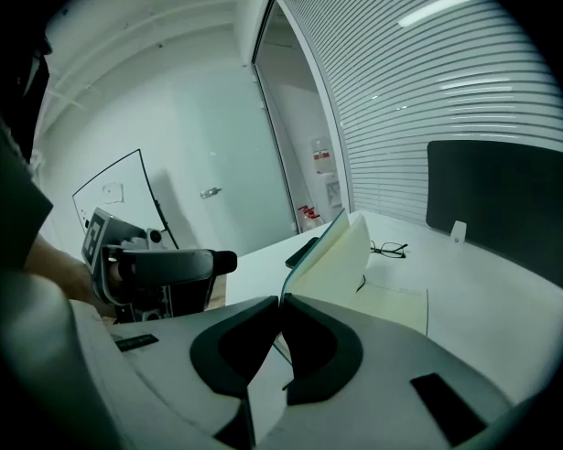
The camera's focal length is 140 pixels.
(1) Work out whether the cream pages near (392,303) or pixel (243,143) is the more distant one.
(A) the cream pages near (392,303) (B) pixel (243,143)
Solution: B
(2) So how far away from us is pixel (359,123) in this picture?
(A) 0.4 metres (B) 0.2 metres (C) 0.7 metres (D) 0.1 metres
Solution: A
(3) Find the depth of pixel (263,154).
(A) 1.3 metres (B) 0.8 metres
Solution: A
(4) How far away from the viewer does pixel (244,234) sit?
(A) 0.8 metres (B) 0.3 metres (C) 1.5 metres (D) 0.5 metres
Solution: C
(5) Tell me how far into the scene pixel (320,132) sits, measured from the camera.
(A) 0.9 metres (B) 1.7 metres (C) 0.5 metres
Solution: B
